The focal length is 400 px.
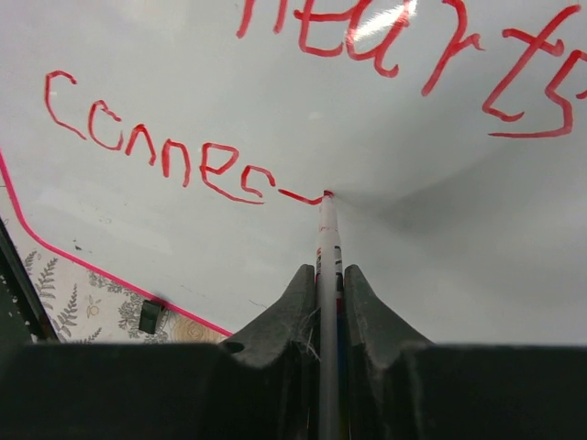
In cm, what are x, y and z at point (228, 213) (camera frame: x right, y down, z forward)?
(-3.6, -0.4, 23.2)

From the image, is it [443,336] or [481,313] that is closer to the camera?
[481,313]

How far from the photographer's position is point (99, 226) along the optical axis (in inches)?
11.48

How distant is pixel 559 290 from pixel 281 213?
5.64 inches

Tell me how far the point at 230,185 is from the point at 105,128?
0.257ft

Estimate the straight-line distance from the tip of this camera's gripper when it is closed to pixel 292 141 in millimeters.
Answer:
71

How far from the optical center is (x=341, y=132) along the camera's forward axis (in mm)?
175

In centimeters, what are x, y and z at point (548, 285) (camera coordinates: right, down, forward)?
(12.1, 3.1, 17.6)

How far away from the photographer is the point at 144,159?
0.765ft

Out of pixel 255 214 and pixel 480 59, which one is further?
pixel 255 214

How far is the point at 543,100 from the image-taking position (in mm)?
134

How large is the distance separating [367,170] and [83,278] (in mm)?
288

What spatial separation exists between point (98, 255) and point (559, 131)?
0.308m

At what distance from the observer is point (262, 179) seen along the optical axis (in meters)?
0.208

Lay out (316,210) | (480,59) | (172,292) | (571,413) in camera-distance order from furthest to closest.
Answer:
(172,292), (316,210), (480,59), (571,413)

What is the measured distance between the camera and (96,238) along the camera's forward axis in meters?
0.303

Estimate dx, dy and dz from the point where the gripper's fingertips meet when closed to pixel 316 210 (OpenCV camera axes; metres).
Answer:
(-0.002, -0.025, 0.057)

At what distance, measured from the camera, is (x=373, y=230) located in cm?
19.9

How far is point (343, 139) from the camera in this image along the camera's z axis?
0.580 ft

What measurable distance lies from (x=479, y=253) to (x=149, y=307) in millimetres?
242

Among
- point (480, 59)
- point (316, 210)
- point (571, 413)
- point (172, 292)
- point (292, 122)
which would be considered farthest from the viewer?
point (172, 292)

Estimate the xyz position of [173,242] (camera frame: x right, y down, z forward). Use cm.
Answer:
(-7.8, 1.5, 26.9)

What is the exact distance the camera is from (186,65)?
0.186m

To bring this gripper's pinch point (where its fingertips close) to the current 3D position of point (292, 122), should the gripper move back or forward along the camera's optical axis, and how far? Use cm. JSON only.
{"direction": "forward", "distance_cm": 3.3}

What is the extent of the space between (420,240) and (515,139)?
0.065 meters

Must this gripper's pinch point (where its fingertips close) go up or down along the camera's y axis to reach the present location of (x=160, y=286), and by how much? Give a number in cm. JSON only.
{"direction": "down", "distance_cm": 3.0}
